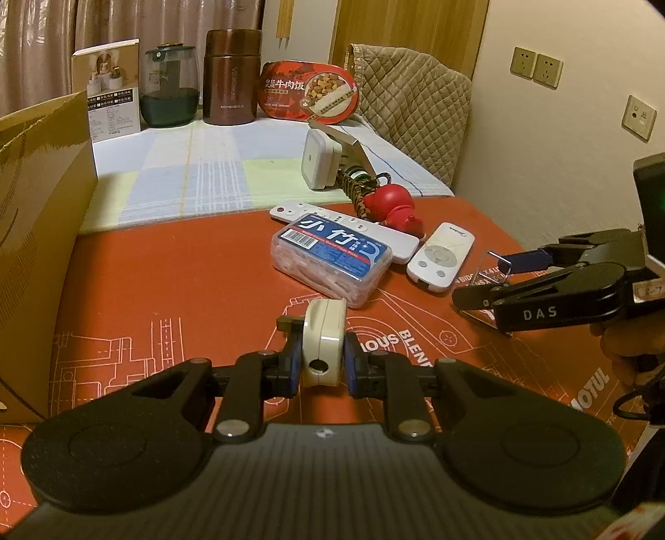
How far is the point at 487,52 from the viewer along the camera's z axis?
709mm

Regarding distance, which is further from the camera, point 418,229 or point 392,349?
point 418,229

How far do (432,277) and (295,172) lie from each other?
0.778 ft

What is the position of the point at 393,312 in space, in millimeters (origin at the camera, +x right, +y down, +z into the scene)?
(53, 38, 230)

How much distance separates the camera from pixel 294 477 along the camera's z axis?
0.05 m

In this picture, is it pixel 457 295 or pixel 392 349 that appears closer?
pixel 392 349

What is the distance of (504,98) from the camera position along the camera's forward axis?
71.9 cm

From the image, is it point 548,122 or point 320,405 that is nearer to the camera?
point 320,405

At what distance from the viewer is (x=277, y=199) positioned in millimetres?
333

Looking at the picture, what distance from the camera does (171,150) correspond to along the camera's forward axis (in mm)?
419

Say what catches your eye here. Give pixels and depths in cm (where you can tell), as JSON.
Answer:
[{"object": "cream plug adapter", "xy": [321, 346], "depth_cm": 13.4}, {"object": "orange mat", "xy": [187, 283], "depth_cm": 22.4}, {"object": "cardboard box", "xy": [36, 233]}]

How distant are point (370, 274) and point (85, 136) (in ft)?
1.18

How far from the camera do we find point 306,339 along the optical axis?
0.439 feet

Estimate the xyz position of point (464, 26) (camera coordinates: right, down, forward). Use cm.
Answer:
(42.2, -71.4, 66.1)

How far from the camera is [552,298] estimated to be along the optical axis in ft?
0.43

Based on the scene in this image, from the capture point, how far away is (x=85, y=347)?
0.520 ft

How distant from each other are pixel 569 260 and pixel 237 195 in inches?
13.28

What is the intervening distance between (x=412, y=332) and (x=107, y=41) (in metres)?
1.55
